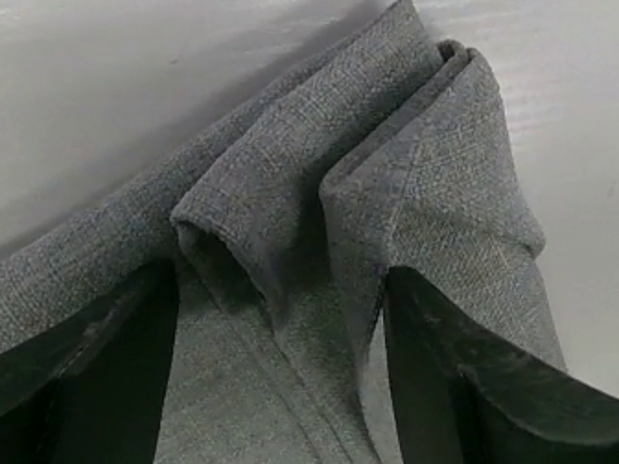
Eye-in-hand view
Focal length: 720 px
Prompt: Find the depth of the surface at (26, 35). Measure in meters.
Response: ~0.138 m

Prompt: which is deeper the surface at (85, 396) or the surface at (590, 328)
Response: The surface at (590, 328)

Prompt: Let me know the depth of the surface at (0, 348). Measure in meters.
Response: ~0.147 m

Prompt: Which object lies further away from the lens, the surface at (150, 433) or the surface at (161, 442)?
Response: The surface at (161, 442)

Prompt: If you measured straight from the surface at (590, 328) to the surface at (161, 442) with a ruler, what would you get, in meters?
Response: ~0.123 m

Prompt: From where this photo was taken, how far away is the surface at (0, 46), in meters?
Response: ~0.138 m

